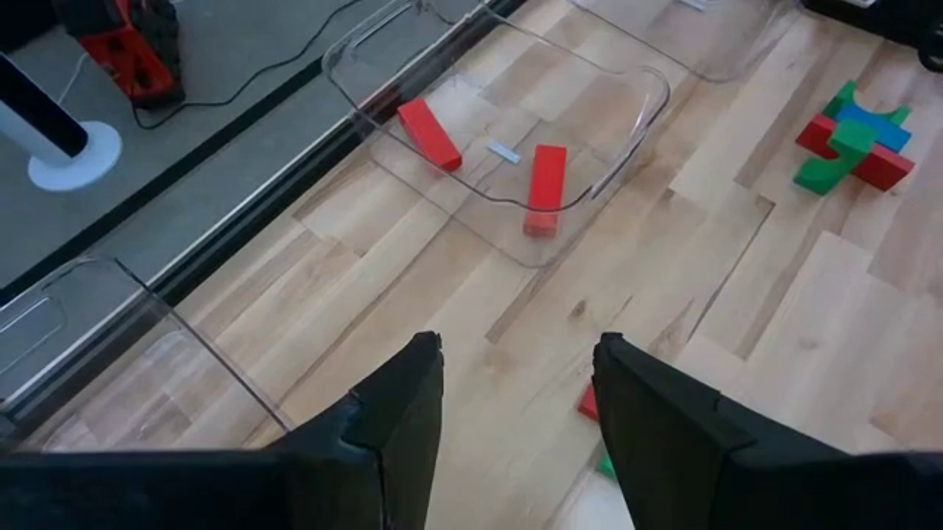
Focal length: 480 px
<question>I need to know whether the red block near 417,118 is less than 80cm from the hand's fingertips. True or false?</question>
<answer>True.</answer>
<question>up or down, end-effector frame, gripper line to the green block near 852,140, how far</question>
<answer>Move 2.2cm up.</answer>
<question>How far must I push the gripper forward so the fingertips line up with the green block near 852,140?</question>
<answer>31.1cm or so.</answer>
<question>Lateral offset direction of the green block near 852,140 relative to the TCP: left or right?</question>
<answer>Easy: right.</answer>
